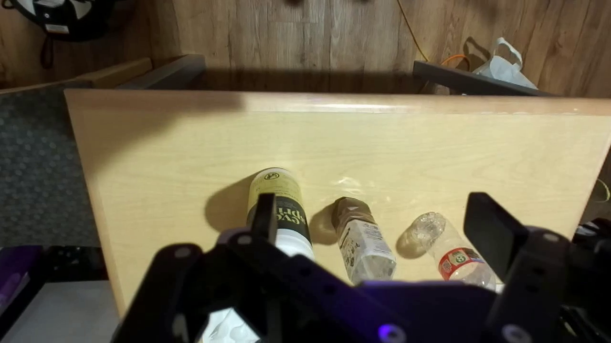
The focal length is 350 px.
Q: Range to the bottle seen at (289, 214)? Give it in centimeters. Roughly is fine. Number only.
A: 45
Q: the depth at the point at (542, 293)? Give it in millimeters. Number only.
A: 84
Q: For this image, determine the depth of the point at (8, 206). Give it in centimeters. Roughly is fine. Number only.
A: 85
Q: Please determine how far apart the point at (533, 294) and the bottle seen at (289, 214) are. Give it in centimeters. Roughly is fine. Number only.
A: 37
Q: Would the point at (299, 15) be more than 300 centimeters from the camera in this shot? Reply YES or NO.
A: NO
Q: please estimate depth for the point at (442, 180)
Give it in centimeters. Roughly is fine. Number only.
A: 62
